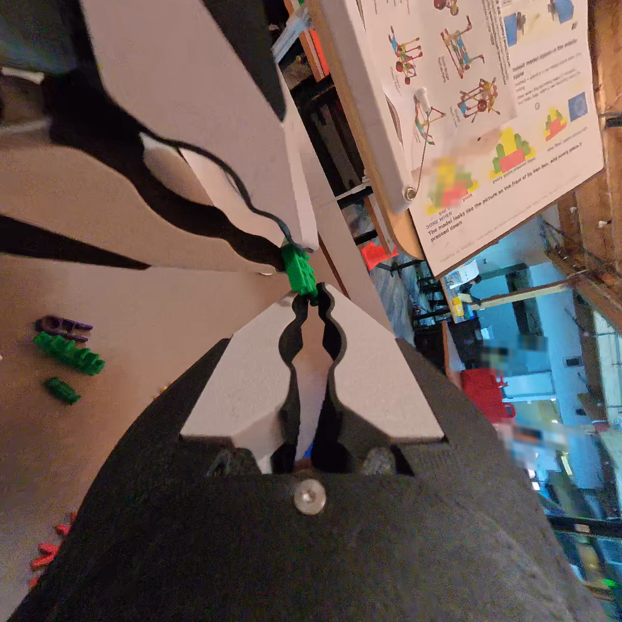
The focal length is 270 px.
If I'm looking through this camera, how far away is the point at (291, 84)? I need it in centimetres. 228.7 cm.
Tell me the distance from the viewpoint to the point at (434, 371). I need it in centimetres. 8.1 cm.
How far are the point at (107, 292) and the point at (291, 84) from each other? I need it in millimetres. 2845 mm.
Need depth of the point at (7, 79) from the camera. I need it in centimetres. 6.4 cm.
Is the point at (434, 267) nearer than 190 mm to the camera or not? Nope.
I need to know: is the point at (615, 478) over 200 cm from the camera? Yep.
